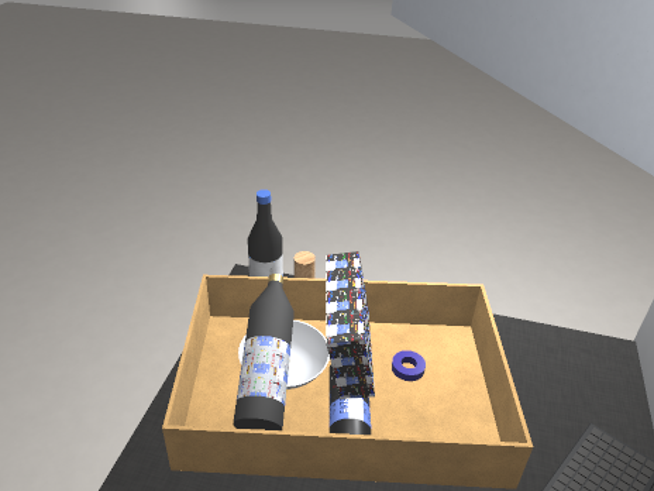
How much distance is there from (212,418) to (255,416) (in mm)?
161

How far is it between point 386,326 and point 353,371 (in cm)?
32.7

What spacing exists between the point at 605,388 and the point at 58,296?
6.954 ft

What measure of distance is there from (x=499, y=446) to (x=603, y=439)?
0.267 metres

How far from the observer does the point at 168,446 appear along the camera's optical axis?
100.8cm

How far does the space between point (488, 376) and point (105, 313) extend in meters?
1.735

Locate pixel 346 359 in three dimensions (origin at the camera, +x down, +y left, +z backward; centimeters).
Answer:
(19.2, -3.2, -102.7)

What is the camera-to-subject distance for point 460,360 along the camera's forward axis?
129.0cm

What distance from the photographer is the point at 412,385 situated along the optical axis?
4.031 ft

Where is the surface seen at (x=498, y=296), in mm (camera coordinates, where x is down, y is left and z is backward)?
(220, -723, -2626)

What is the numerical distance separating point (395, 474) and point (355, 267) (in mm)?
368

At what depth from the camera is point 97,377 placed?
2.172m

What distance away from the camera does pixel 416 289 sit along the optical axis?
131.1 cm

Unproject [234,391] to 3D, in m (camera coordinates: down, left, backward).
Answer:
(0.292, 0.184, -1.194)

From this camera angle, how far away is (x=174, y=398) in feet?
3.375

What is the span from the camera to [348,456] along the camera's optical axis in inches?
39.93

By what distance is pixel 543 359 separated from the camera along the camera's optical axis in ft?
4.292

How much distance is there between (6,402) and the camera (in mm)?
2059
